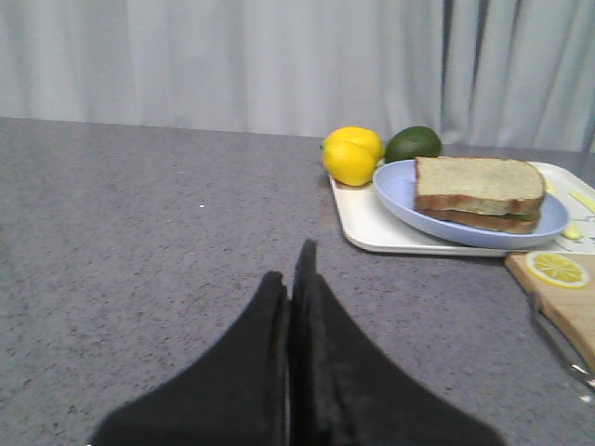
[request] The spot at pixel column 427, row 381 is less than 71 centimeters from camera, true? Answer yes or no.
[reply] yes
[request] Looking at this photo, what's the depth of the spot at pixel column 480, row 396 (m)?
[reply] 0.332 meters
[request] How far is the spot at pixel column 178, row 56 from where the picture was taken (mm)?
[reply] 723 millimeters
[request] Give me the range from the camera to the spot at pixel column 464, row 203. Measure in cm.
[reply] 50.3 centimeters
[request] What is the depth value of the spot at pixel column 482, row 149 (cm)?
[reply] 80.9 centimeters
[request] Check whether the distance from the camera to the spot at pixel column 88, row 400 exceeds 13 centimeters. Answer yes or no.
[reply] yes
